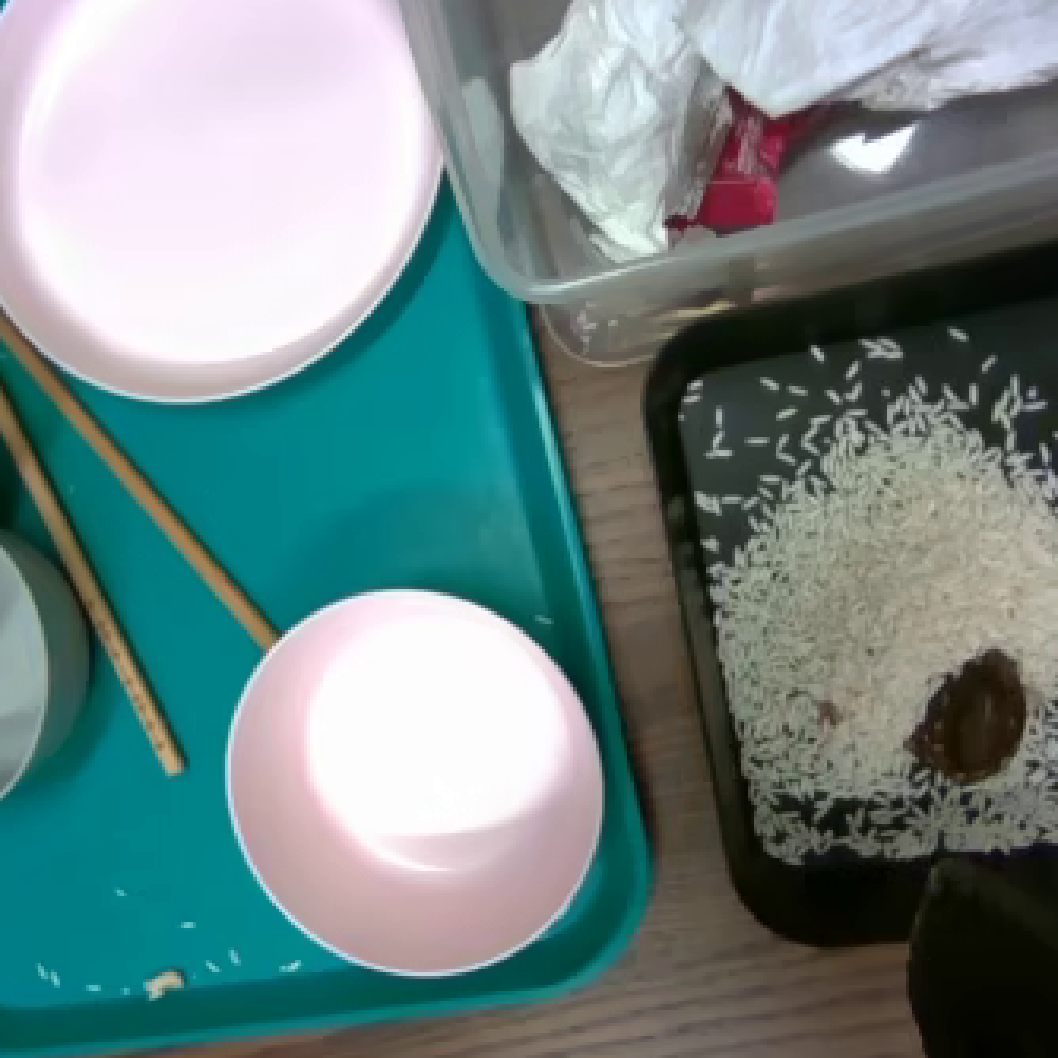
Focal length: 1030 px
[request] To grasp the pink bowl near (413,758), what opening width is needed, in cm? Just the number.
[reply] 11.7
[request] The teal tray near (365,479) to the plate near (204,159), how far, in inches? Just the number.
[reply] 5.2
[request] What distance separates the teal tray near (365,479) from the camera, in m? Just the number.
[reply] 0.365
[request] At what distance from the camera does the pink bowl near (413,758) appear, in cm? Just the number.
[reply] 35.3
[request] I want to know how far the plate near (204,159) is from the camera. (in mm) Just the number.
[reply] 375
